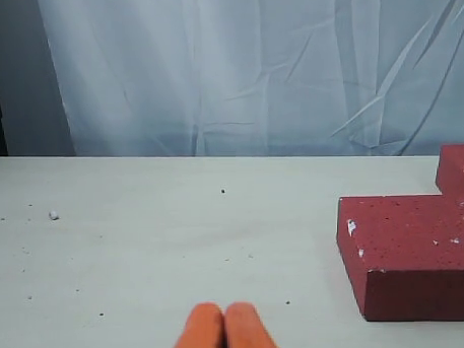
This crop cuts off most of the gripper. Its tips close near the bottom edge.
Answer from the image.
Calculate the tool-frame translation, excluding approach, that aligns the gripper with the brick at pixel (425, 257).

right by 0.158m, down by 0.097m

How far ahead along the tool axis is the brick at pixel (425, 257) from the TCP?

0.247m

